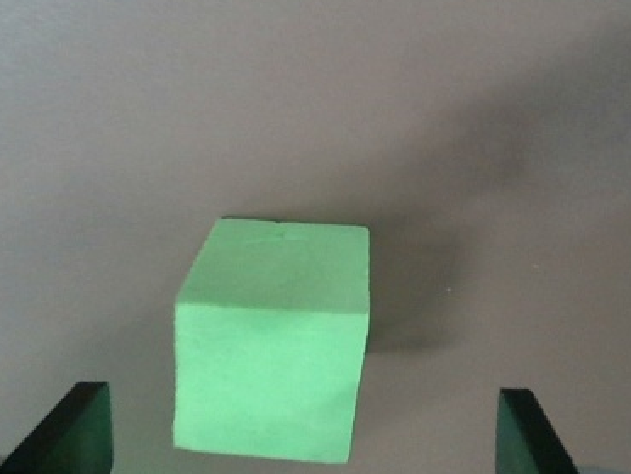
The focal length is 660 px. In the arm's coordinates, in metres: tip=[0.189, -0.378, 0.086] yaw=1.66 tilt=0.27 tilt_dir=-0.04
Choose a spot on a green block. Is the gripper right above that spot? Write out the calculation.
Green block: pixel (275, 296)
Where the gripper would land: (315, 343)
Error right in the picture ≈ -0.012 m
Error up in the picture ≈ 0.010 m
Picture right, in the arm's axes = (cos(yaw), sin(yaw)) = (cos(1.66), sin(1.66)) = (-0.089, 0.996)
Picture up, in the arm's axes = (-sin(yaw), cos(yaw)) = (-0.996, -0.089)
Move = error right × picture right + error up × picture up = -0.012 × (-0.089, 0.996) + 0.010 × (-0.996, -0.089) = (-0.009, -0.013) m
Target = tip + move = (0.189, -0.378) + (-0.009, -0.013) = (0.180, -0.391) m
Distance to move = √((-0.009)² + (-0.013)²) = 0.016 m
Lined up (within 0.02 m)? 0.016 < 0.02, so yes
